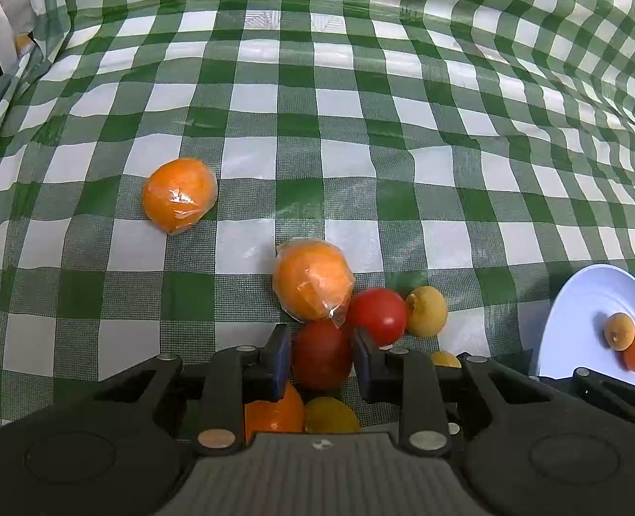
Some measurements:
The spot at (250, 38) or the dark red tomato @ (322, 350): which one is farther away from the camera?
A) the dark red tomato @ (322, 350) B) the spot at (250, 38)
B)
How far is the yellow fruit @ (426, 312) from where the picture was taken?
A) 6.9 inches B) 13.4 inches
A)
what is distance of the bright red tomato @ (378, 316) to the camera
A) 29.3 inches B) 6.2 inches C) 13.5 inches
B)
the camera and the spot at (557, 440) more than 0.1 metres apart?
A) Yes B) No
B)
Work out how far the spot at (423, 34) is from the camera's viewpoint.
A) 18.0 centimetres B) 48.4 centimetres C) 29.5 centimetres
C)
